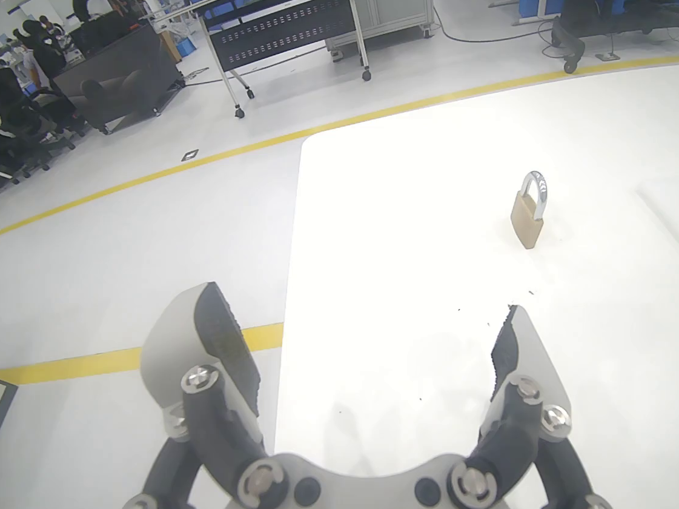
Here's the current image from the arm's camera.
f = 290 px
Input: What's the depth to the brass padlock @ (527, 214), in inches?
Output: Around 10.1 in
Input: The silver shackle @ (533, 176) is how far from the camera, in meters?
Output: Around 0.242 m
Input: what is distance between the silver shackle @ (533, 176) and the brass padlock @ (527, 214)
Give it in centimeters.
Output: Around 3.2 cm
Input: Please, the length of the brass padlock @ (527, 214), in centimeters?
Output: Around 6.4 cm
